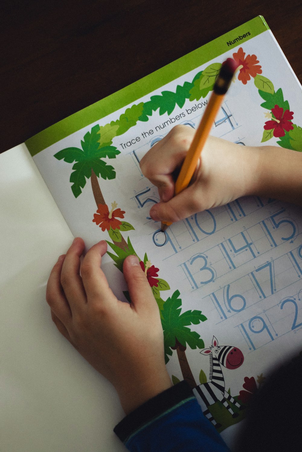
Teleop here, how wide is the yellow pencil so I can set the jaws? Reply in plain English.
Probably around 8 millimeters.
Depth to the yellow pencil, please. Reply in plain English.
Roughly 271 millimeters from the viewpoint.
